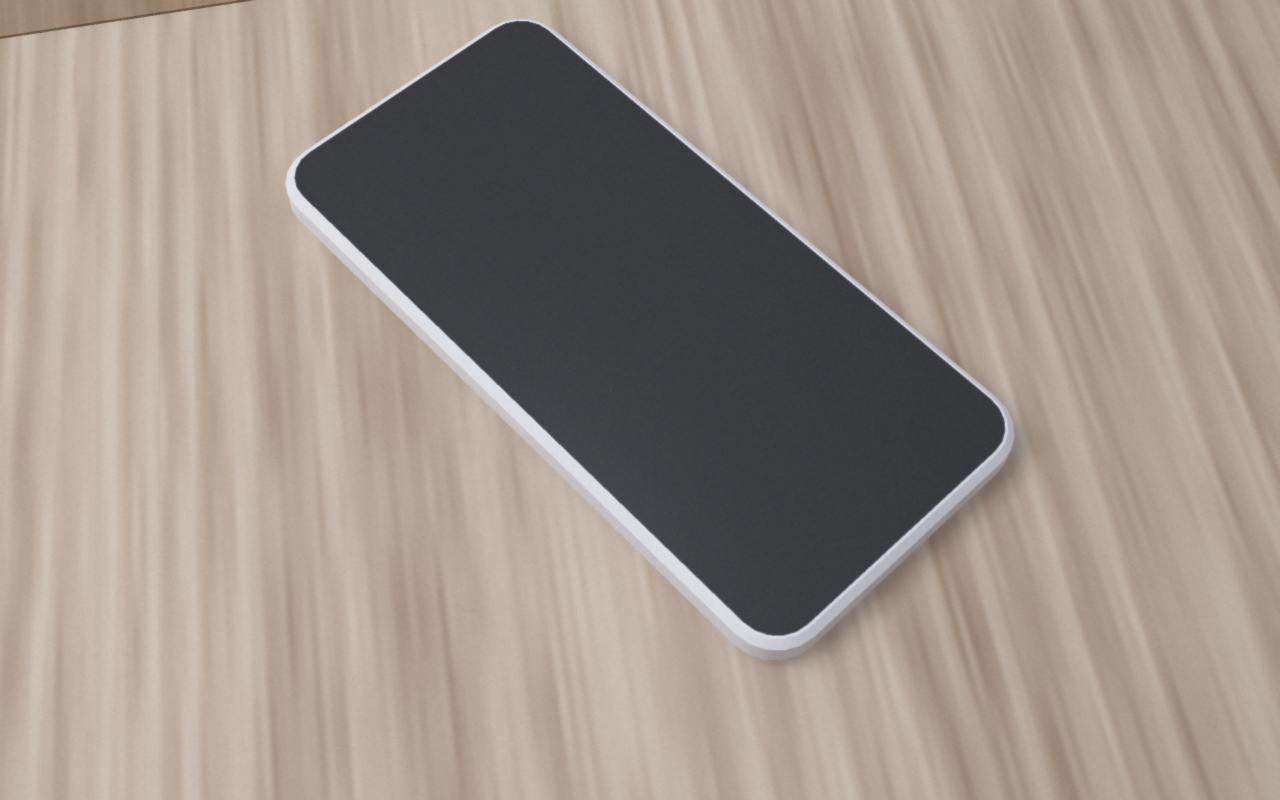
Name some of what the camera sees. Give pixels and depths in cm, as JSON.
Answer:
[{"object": "phone", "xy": [654, 333], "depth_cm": 31.0}]

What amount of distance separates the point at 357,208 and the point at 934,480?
128 millimetres

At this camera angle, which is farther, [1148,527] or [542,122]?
[542,122]

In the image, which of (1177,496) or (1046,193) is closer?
(1177,496)

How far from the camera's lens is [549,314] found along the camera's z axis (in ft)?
1.02

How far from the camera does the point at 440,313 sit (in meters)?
0.31

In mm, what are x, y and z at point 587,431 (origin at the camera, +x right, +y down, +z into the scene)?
(-10, 6, 299)

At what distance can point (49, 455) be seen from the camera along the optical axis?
0.997 ft

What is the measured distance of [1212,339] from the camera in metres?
0.32

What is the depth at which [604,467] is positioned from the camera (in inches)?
11.63

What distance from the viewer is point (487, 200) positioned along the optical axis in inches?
12.81

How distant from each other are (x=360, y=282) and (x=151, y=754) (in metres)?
0.10

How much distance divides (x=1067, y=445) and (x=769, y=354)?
0.198ft

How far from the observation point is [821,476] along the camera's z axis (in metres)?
0.29

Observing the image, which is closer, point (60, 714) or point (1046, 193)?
point (60, 714)

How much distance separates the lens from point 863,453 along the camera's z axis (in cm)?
29.8

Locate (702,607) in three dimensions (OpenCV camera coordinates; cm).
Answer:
(1.1, 3.7, 28.6)

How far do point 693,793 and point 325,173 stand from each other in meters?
0.15
